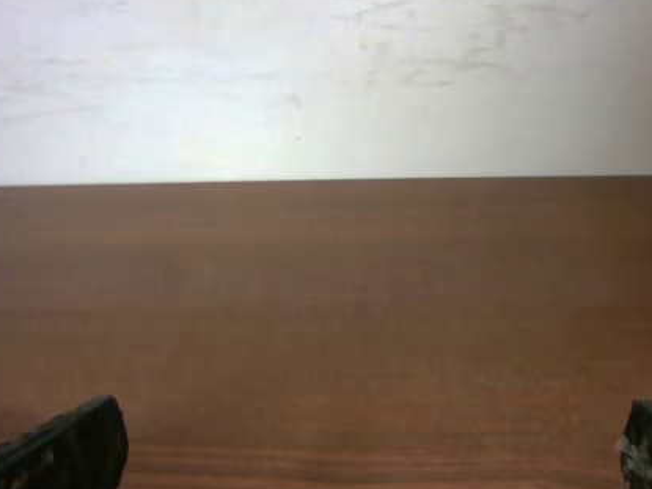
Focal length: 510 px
pixel (239, 393) or pixel (184, 297) nearer camera ... Pixel (239, 393).
nearer to lens (pixel (150, 308) / pixel (305, 150)) ... Pixel (150, 308).
distance from camera to pixel (357, 244) ... 49.0 cm.
3D distance between pixel (150, 308) and pixel (239, 393) ... 13.1 cm.
pixel (104, 329) distance from viewpoint ... 40.6 cm.
line length pixel (184, 297) to pixel (365, 436) ... 20.7 cm.
